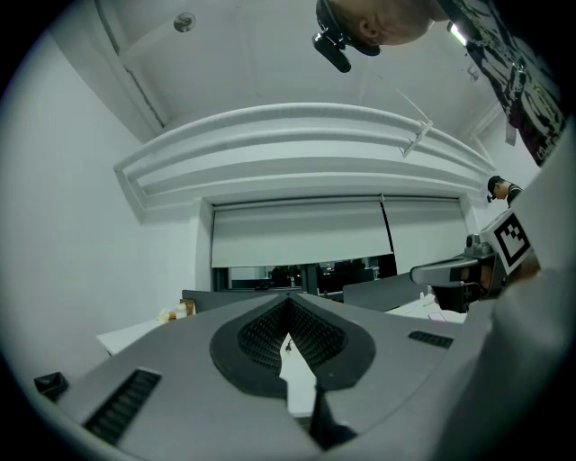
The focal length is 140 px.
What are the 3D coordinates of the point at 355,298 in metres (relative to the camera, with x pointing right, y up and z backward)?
(0.449, -0.451, -0.771)

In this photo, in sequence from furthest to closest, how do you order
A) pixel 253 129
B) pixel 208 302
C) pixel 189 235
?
pixel 253 129, pixel 189 235, pixel 208 302

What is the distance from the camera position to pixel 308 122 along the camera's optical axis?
1043 mm

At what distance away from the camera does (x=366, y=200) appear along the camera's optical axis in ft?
4.035

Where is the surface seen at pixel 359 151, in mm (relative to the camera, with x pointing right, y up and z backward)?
(639, 682, -1016)

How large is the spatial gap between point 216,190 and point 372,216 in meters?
1.481

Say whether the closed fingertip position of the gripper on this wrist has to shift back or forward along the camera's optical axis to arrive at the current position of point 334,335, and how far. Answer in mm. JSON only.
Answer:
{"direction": "back", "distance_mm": 51}

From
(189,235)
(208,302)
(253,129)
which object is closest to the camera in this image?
(208,302)

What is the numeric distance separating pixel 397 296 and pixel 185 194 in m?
1.978

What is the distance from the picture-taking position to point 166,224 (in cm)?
105.0

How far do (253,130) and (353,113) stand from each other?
98.3cm

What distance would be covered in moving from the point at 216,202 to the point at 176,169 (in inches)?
20.93

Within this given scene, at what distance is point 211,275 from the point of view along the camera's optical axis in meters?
1.135

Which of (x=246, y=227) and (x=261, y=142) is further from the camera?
(x=246, y=227)

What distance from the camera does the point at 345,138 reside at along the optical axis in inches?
32.42

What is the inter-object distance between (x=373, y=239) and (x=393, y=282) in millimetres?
462

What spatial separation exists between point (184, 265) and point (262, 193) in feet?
2.920

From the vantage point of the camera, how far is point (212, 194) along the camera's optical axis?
1.095 meters

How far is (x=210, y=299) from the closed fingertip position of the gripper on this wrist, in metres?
0.961

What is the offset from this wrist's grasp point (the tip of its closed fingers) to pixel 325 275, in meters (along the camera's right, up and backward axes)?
(0.336, -0.357, -1.043)

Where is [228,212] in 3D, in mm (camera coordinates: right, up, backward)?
(-575, 169, -1267)

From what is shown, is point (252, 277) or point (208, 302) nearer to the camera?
point (208, 302)

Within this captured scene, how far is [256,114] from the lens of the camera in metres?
0.647

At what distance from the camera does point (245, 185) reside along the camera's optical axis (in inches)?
43.25

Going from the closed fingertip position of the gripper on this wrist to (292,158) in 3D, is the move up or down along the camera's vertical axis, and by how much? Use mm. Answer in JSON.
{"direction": "up", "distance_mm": 623}

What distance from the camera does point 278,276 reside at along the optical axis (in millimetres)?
1246

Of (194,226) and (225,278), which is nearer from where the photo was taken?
(194,226)
